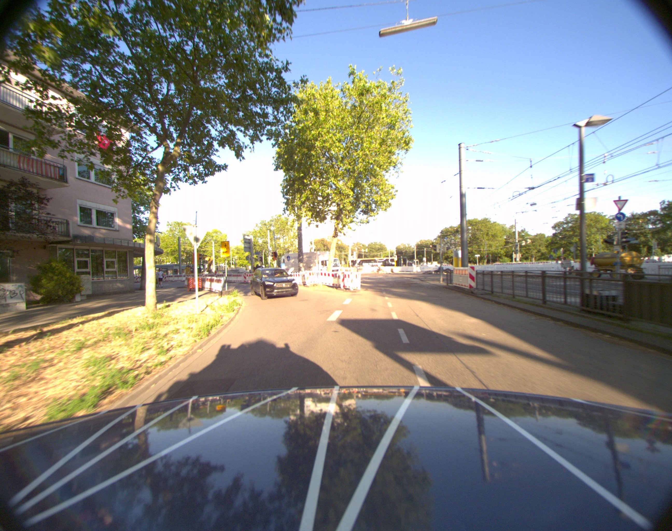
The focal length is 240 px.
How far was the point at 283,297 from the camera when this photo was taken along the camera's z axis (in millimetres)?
13468

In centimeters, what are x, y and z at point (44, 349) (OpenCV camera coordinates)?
(-619, 171, 499)

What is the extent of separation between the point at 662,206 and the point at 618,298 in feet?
111

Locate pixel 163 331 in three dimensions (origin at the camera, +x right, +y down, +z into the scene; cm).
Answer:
(-455, 165, 618)

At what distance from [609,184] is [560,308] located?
11515 mm

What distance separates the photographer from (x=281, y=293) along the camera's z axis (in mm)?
11434

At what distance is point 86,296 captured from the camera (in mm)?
12680

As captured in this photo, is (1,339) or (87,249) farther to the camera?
(87,249)

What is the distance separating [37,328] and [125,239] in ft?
37.6

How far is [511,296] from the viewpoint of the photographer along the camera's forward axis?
932cm

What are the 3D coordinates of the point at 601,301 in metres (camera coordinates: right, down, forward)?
(5.66, 0.71, 5.05)

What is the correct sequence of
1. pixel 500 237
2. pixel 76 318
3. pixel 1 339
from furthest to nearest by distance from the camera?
pixel 500 237 → pixel 76 318 → pixel 1 339

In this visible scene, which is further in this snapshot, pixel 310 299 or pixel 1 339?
pixel 310 299

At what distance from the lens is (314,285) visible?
2039 centimetres

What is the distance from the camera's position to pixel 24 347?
508 centimetres

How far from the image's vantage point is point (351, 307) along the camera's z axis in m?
9.14

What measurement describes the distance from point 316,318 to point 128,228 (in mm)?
17147

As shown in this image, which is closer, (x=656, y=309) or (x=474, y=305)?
(x=656, y=309)

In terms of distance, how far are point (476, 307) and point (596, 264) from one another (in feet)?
56.7

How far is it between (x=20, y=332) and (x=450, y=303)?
1357 cm

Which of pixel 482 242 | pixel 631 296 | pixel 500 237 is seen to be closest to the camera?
pixel 631 296

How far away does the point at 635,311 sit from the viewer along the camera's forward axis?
4291 mm

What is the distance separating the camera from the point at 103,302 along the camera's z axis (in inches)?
492
